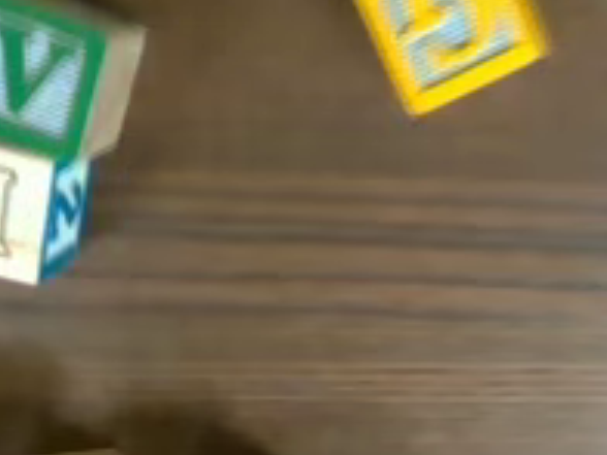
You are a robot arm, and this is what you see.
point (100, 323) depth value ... 10 in.
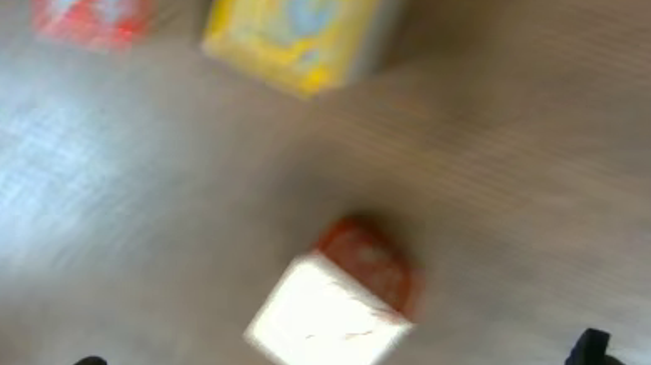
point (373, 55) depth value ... 6 in.
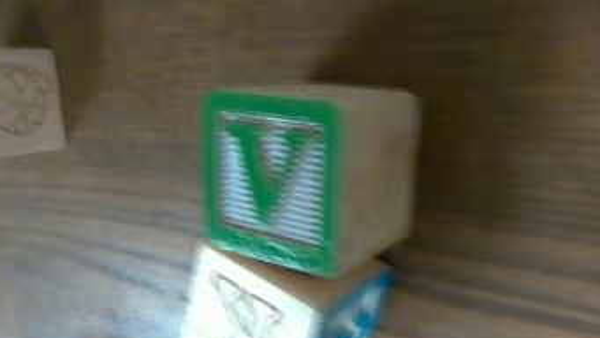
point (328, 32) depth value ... 5 in.
